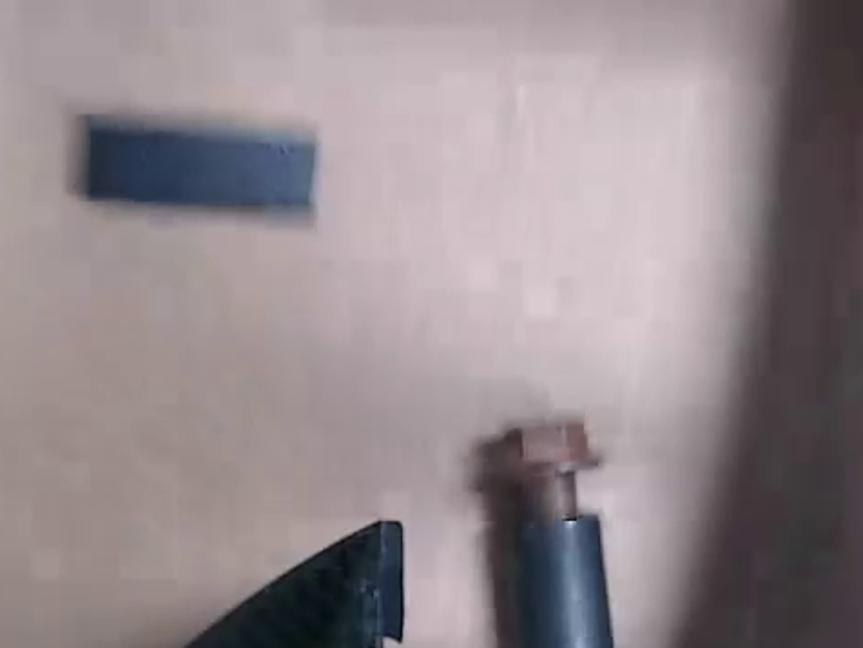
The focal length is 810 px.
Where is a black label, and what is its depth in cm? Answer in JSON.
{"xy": [196, 162], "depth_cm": 17.2}
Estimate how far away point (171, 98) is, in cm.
17.2
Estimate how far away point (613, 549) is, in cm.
17.0
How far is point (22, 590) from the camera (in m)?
0.173
